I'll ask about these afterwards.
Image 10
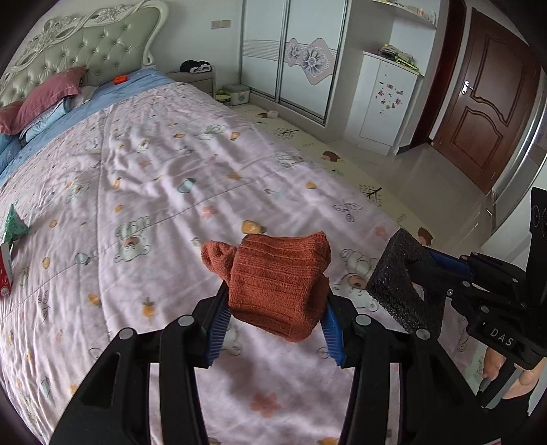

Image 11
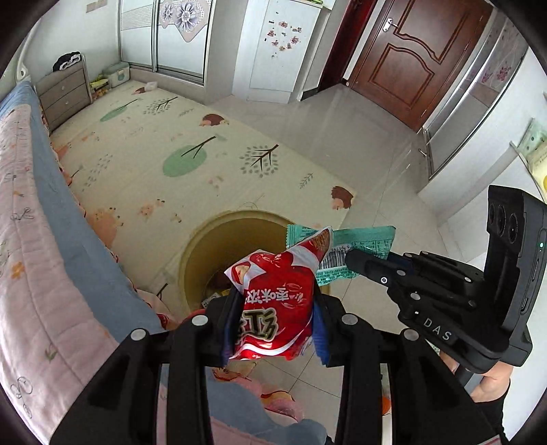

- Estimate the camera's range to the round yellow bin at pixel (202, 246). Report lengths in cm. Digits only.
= 40.3
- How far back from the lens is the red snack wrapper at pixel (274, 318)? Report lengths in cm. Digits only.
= 8.3
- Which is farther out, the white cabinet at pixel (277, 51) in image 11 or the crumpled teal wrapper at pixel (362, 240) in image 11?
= white cabinet
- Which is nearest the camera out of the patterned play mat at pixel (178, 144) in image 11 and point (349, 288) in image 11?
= point (349, 288) in image 11
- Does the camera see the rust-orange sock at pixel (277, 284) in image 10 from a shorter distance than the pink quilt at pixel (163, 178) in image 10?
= Yes.
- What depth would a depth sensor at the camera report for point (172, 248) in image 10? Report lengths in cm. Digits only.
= 17.5
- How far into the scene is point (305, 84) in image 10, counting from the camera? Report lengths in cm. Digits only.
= 128.4
